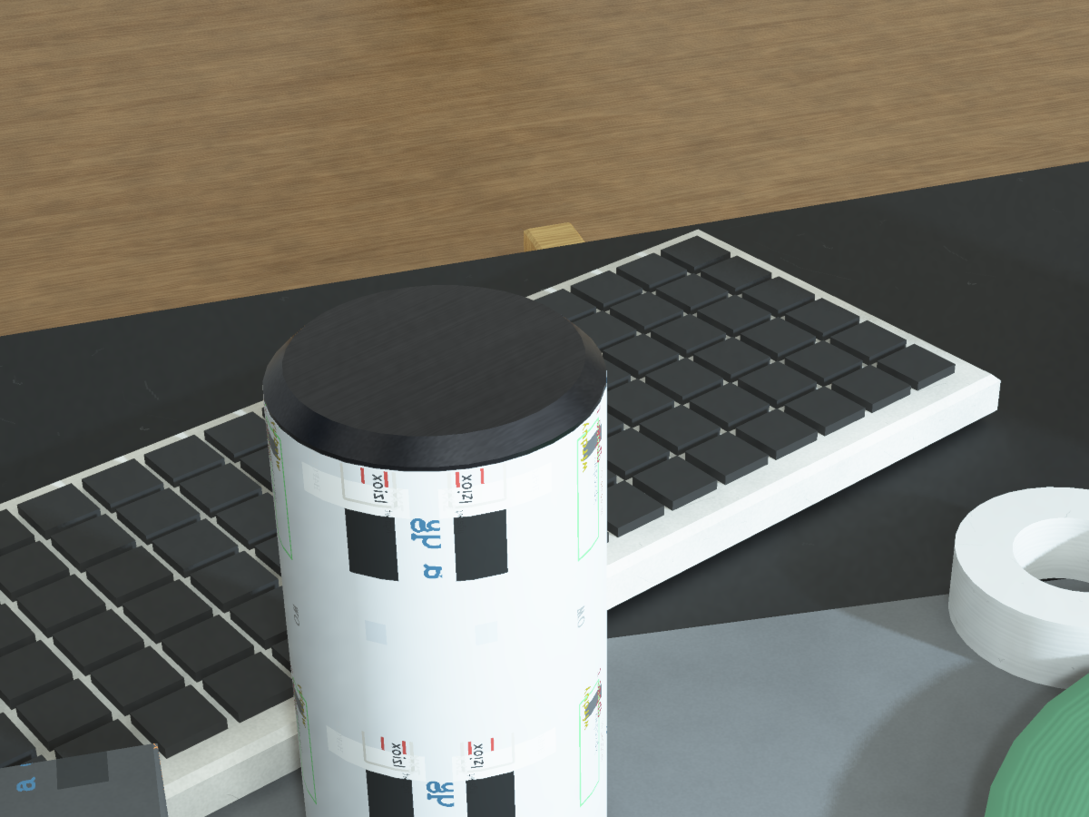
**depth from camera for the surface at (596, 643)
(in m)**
~0.41 metres

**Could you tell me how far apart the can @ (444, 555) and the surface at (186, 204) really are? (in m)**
~2.55 metres

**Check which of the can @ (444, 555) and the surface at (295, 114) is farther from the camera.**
the surface at (295, 114)

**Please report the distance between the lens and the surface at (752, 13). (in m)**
~3.47 metres

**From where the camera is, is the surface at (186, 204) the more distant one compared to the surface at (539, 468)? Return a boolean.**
true

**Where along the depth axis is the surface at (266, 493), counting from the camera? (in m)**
~0.54 metres

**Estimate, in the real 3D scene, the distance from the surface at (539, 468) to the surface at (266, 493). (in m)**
~0.18 metres

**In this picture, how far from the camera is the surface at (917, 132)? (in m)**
~3.03 metres

